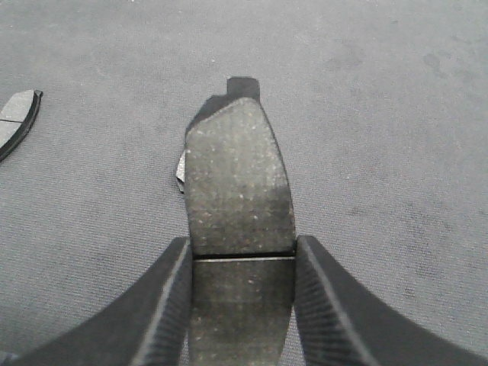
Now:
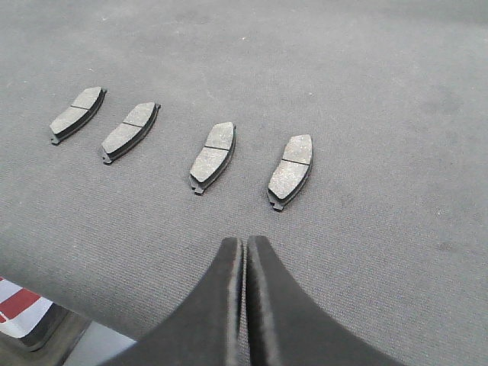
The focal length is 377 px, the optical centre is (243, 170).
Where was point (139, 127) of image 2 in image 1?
[18, 123]
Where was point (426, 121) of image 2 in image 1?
[331, 80]
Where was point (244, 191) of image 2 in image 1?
[151, 183]
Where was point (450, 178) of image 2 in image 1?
[357, 138]
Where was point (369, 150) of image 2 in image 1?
[278, 119]
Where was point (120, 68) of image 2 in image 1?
out of view
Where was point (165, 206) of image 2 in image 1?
[62, 213]
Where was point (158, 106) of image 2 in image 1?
[39, 93]
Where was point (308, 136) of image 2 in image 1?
hidden
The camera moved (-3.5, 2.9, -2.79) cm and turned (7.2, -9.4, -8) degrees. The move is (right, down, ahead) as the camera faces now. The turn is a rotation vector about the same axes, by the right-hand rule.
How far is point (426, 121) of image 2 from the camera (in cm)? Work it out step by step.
Same point in image 1: (331, 80)
Lens distortion: small
With the camera's turn undone = (331, 80) rotated by (-7.2, 9.4, 8) degrees = (406, 143)
Shift in y = 143 - 121 = 22 px
Pixels from centre = 143 - 170 = -27 px
Depth = (focal length · move down - pixels from centre · move ahead) / shift = (377 · 2.9 - (-27) · (-2.79)) / 22 = (1093.3 - 75.33) / 22 = 1017.97 / 22 = 46.3 cm
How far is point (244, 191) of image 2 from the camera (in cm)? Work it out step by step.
Same point in image 1: (151, 183)
Lens distortion: small
With the camera's turn undone = (151, 183) rotated by (-7.2, 9.4, 8) degrees = (210, 221)
Shift in x = 210 - 244 = -34 px
Pixels from centre = 210 - 243 = -33 px
Depth = (focal length · move right - pixels from centre · move ahead) / shift = (377 · (-3.5) - (-33) · (-2.79)) / (-34) = (-1319.5 - 92.07) / (-34) = -1411.57 / (-34) = 41.5 cm
